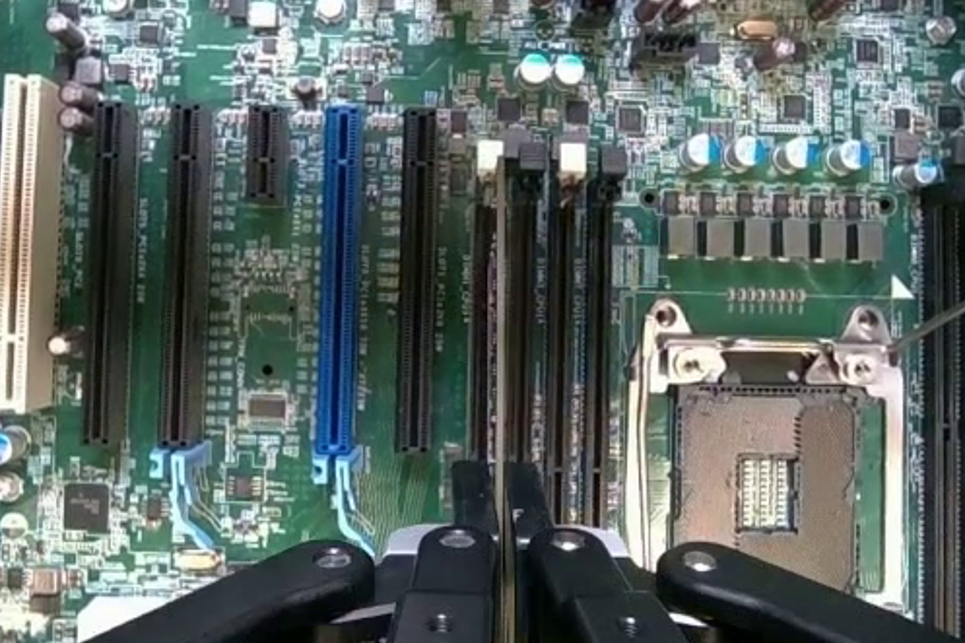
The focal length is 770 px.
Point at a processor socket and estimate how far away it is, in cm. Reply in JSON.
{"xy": [777, 465], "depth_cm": 20.6}
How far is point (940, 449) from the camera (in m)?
0.20
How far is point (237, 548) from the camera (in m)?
0.20
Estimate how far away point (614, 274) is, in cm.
20.8
